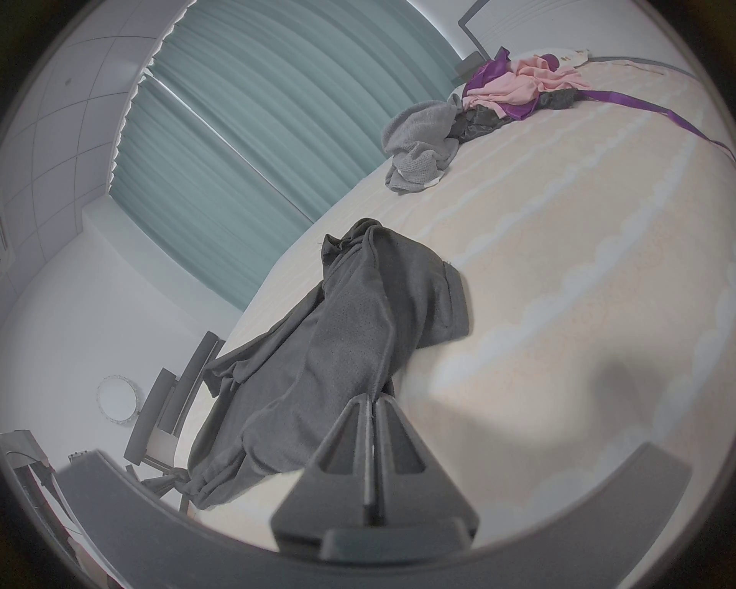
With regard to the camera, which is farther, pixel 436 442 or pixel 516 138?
pixel 516 138

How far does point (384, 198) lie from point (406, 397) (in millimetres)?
408

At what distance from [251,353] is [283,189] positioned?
1.539 metres

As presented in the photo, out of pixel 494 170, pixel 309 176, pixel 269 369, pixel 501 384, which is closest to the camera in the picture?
pixel 501 384

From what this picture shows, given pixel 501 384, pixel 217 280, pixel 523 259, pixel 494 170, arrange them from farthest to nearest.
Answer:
pixel 217 280
pixel 494 170
pixel 523 259
pixel 501 384

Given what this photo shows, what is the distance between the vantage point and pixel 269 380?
234 millimetres

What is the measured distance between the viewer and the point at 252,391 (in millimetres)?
250

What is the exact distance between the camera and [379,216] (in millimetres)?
343

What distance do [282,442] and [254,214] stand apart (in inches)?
75.21

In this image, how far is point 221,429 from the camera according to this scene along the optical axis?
0.832 ft

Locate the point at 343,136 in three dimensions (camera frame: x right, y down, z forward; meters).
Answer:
(-0.168, -1.130, 1.179)

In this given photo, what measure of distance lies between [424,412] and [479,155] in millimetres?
339

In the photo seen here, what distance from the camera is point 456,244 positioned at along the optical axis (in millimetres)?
158

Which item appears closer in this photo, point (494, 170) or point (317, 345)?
point (317, 345)

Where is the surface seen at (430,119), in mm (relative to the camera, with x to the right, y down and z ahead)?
(116, -322, 280)

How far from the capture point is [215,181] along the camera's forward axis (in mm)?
1323

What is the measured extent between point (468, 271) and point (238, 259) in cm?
226.0

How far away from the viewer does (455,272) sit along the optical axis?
4.94 inches

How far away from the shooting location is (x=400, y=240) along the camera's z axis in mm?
142

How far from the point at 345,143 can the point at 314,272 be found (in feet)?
4.326

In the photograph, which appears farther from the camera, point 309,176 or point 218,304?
point 218,304

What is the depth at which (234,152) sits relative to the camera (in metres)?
1.190

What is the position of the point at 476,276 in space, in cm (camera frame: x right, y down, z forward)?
(7.4, -1.3, 12.4)
